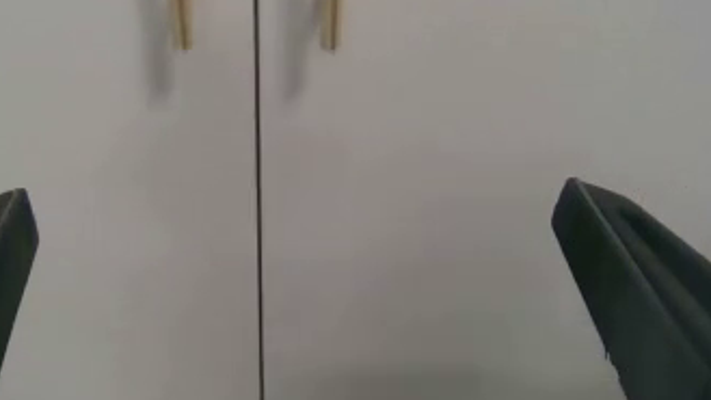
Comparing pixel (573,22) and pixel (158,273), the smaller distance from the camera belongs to pixel (573,22).
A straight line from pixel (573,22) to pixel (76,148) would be 12.3in long.
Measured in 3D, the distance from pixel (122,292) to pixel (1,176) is 5.2in.
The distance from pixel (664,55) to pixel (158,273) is 14.4in.
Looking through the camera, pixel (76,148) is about 17.2in away.
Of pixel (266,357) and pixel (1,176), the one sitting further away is pixel (266,357).
